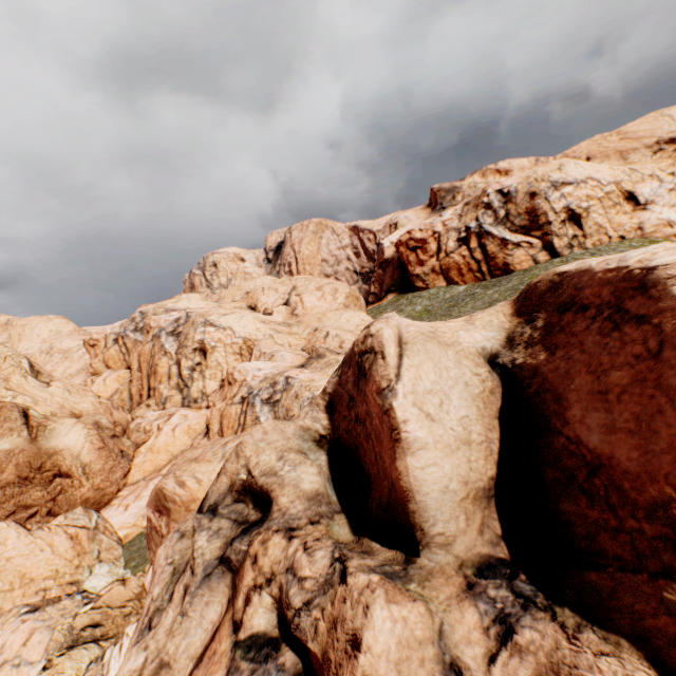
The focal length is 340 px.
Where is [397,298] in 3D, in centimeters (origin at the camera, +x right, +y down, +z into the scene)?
(1133, -752, 6419)

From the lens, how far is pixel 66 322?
68.5 metres

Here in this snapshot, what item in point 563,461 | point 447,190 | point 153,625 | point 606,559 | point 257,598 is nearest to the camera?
point 606,559

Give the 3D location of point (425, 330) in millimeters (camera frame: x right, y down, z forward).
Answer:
(1204, -109, 4672)

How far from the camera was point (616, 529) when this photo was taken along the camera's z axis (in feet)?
8.16

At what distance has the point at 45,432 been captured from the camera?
24438 mm

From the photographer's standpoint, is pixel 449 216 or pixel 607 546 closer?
pixel 607 546

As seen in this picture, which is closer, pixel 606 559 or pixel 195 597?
pixel 606 559

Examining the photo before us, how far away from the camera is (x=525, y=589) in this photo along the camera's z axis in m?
2.89

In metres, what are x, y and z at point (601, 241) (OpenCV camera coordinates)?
(37.42, -13.73, 48.00)

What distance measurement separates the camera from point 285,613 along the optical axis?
3.26 meters

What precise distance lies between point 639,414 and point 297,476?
385cm

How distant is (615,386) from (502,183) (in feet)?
203

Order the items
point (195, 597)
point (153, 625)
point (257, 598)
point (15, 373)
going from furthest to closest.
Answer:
point (15, 373), point (153, 625), point (195, 597), point (257, 598)

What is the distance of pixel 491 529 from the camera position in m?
3.51

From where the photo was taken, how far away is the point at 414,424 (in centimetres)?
363

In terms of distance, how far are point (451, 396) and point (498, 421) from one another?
0.67 metres

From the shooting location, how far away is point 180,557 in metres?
5.64

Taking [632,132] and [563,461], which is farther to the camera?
[632,132]

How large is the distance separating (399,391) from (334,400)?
6.89 feet

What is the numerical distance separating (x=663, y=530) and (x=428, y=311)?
167 ft

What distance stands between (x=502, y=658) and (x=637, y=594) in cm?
102

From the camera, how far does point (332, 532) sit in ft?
15.2
